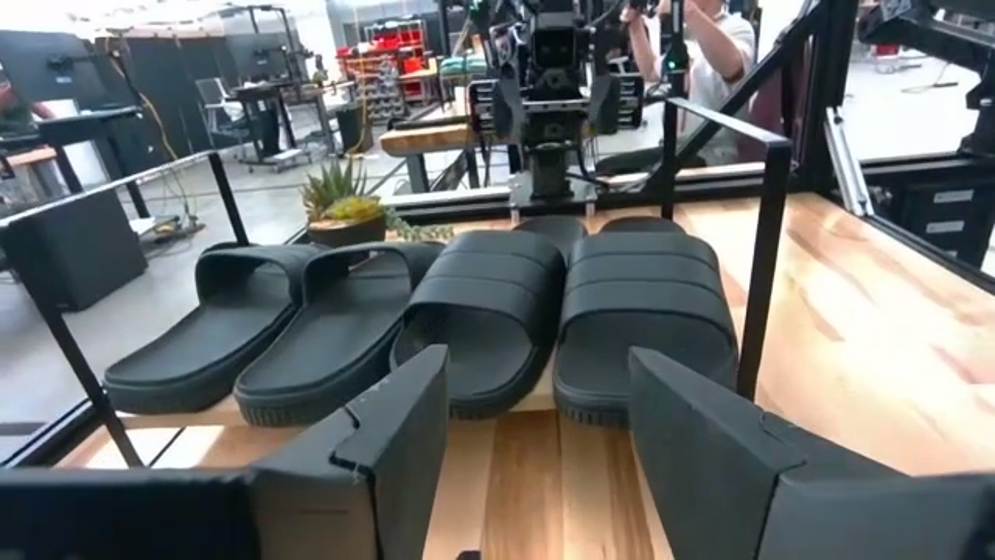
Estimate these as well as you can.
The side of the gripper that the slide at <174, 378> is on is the left.
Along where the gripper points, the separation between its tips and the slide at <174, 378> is 17.3 cm.
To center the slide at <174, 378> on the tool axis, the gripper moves 21.2 cm to the left and 10.5 cm down.
